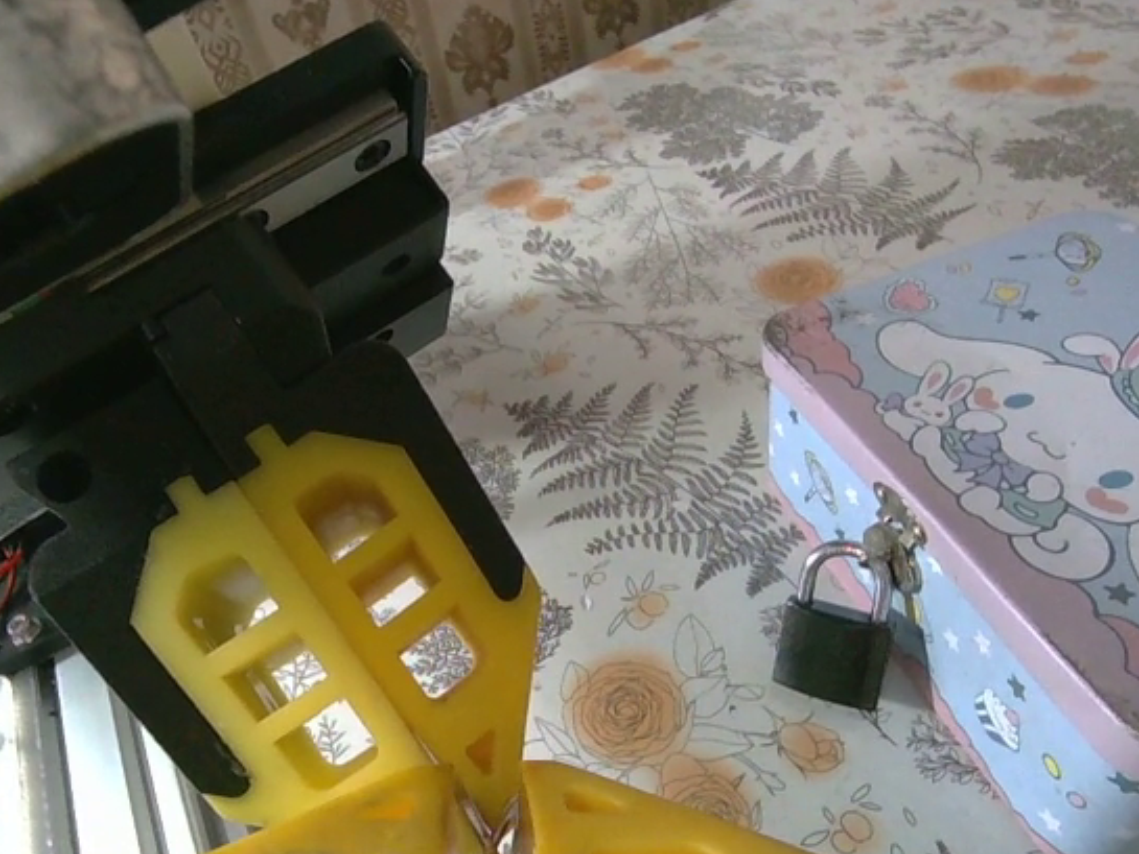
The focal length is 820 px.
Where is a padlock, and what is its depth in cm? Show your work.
Position in the image: (832, 654)
Edge pixels: (821, 698), (856, 543)
Span in pixels = √((856 - 821)² + (698 - 543)²) = 159 px
Physical span ≈ 4.9 cm
Depth = focal length · physical span / span in pixels = 820 · 4.9 / 159 = 25.3 cm
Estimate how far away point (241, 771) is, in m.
0.10
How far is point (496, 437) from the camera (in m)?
0.38
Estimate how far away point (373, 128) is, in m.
0.11
